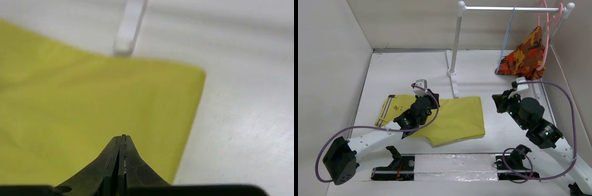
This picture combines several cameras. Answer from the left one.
Tell me how far the end effector's fingertips are from the cloth located at column 52, row 107.
Answer: About 29.4 cm
